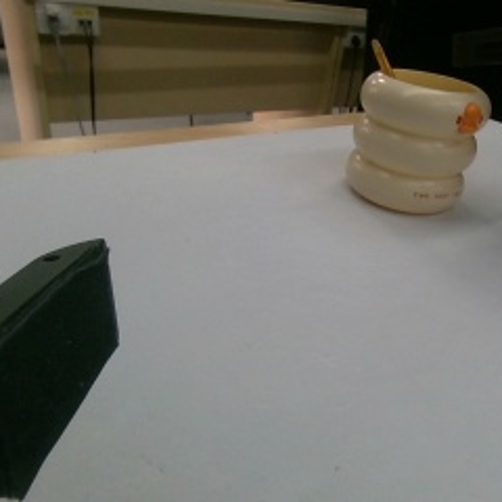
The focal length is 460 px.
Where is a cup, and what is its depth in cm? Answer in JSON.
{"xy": [427, 109], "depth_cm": 32.8}
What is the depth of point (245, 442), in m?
0.18
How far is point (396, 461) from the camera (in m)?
0.18
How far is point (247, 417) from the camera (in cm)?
18.9
